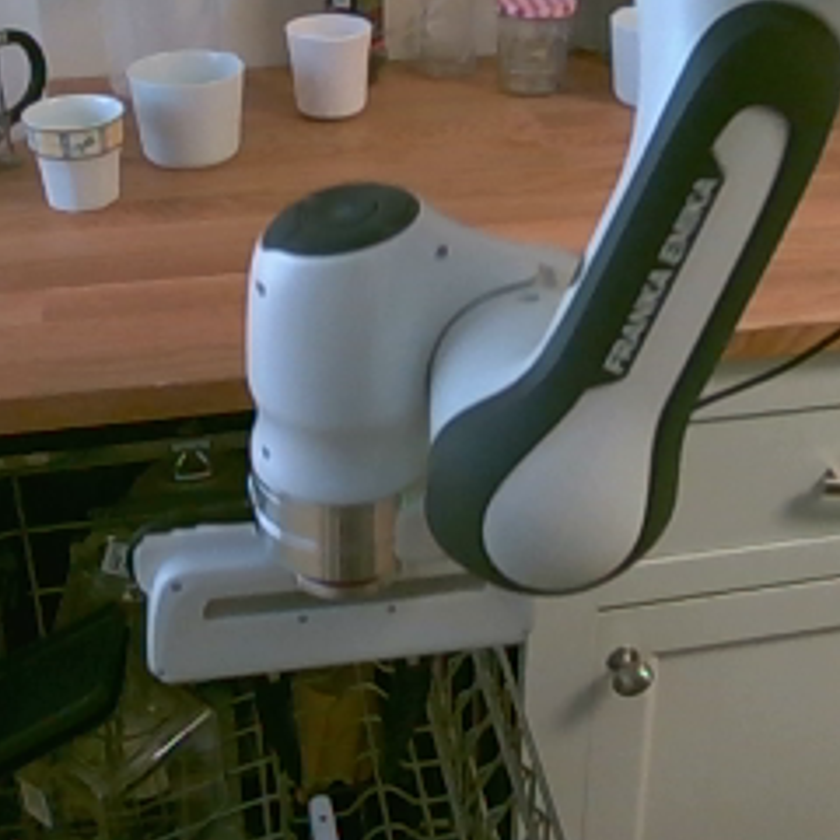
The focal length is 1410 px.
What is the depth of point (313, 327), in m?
0.615
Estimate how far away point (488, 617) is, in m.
0.731
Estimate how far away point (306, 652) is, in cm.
72.2
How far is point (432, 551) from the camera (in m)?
0.683
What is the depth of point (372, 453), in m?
0.646
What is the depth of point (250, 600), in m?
0.704
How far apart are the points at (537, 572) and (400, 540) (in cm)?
11.1
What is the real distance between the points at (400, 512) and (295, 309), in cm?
12.0
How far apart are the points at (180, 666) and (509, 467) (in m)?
0.251
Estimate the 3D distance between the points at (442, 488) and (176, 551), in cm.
13.6
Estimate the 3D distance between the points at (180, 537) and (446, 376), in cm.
16.7
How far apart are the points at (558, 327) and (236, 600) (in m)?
0.225
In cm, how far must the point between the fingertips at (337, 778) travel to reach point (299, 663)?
10.9
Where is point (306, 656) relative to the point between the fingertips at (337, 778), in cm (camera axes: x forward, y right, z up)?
-6.7, -1.3, 8.9
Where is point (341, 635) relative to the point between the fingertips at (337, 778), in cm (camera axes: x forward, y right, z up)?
-7.0, 0.5, 10.1
